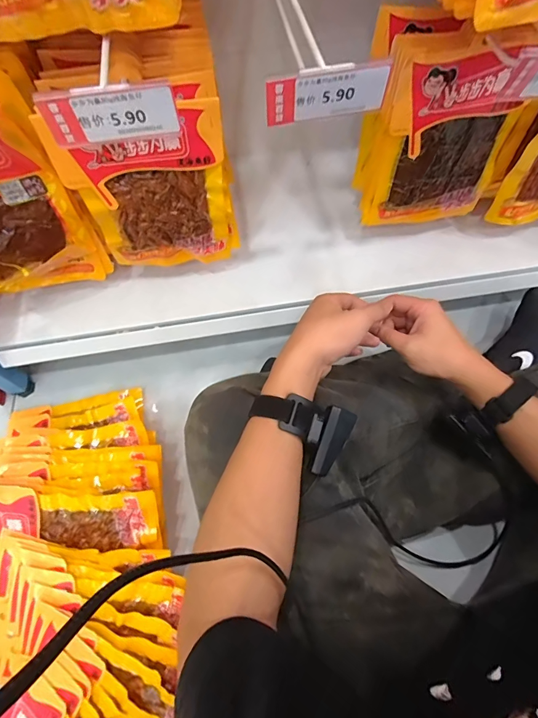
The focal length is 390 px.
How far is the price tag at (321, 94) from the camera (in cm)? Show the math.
Endpoints: (265, 102), (387, 82)
True size ≈ 10.0 cm
Apparent size = √((387 − 265)² + (102 − 82)²) = 124 px
Distance from the camera = focal length × true size ÷ apparent size = 390 × 10.0 ÷ 124 = 31.5 cm
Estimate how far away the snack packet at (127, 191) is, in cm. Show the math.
Endpoints: (32, 118), (238, 247)
True size ≈ 29.6 cm
Apparent size = √((238 − 32)² + (247 − 118)²) = 243 px
Distance from the camera = focal length × true size ÷ apparent size = 390 × 29.6 ÷ 243 = 47.5 cm
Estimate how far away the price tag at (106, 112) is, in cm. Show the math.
Endpoints: (45, 122), (175, 104)
True size ≈ 10.2 cm
Apparent size = √((175 − 45)² + (122 − 104)²) = 131 px
Distance from the camera = focal length × true size ÷ apparent size = 390 × 10.2 ÷ 131 = 30.4 cm
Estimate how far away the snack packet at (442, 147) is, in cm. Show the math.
Endpoints: (513, 51), (363, 224)
True size ≈ 29.6 cm
Apparent size = √((513 − 363)² + (224 − 51)²) = 229 px
Distance from the camera = focal length × true size ÷ apparent size = 390 × 29.6 ÷ 229 = 50.4 cm
